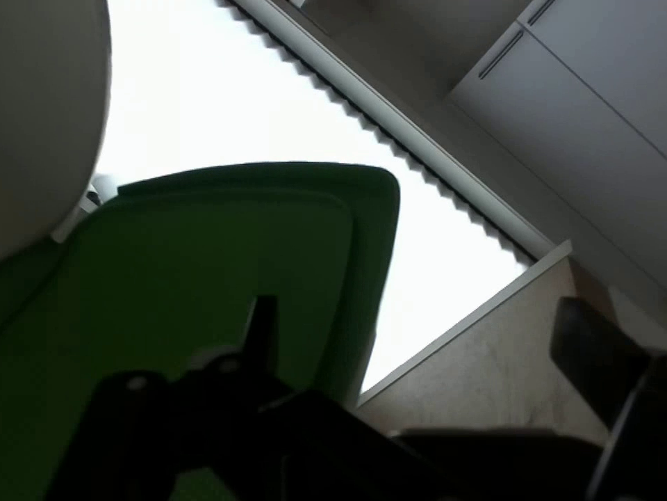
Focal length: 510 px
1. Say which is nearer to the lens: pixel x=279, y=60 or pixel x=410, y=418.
Pixel x=410, y=418
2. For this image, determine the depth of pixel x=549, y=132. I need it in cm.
140cm
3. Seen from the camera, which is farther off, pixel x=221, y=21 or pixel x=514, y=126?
Pixel x=514, y=126
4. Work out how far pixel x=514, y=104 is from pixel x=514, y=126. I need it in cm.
7cm
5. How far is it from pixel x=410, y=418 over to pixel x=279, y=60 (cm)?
113cm
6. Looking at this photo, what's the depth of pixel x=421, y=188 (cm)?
133cm
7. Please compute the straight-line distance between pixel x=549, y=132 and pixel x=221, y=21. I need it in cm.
90cm
